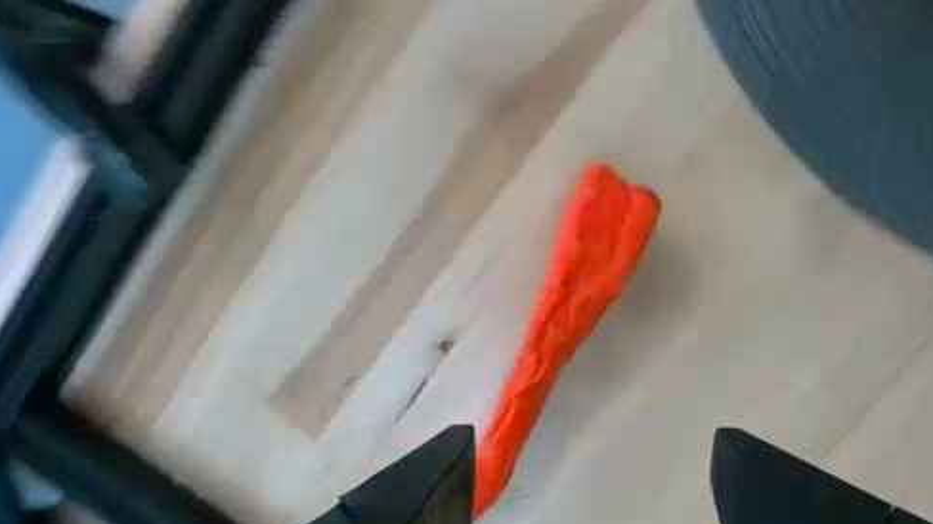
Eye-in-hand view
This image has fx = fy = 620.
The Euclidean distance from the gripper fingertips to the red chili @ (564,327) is 4.0 in.
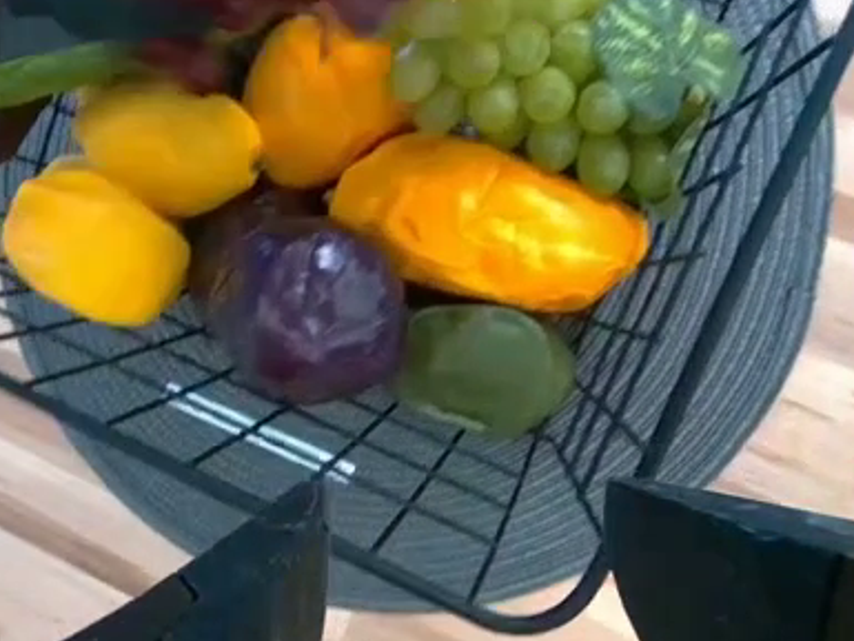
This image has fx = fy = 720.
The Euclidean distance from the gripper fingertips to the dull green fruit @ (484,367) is 6.1 in.
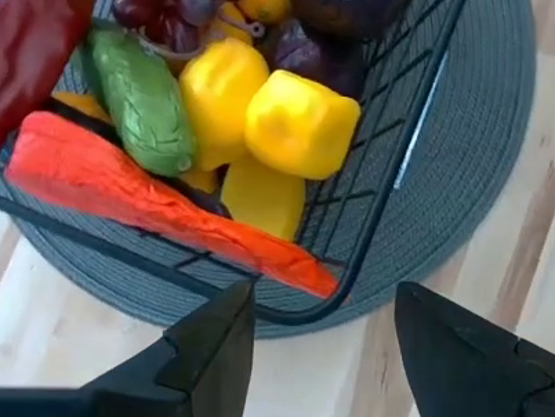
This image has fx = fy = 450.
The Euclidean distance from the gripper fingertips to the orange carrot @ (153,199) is 3.7 in.
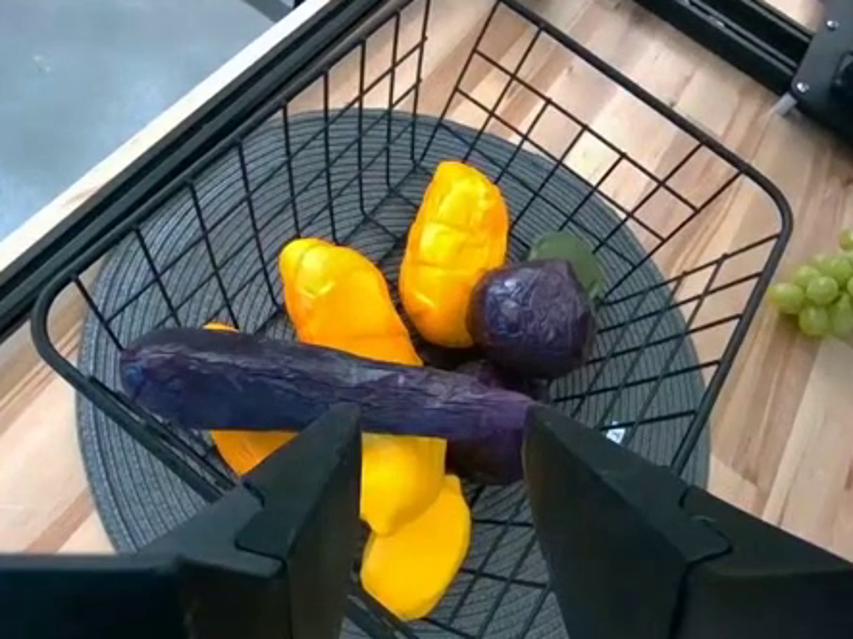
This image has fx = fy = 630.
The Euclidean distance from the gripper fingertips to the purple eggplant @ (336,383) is 5.5 in.
